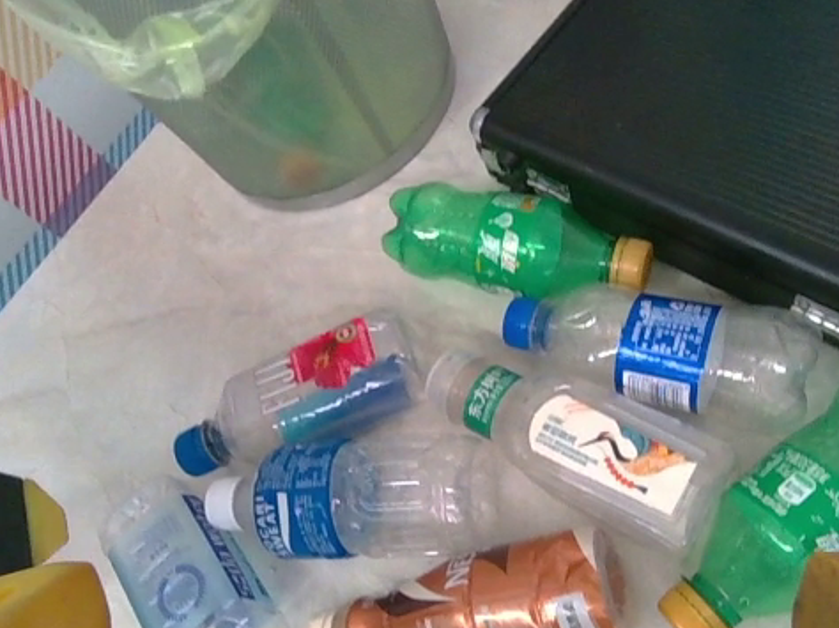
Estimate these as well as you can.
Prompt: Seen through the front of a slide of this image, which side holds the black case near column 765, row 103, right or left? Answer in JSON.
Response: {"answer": "right"}

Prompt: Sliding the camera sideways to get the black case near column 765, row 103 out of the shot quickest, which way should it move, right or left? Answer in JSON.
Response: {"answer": "left"}

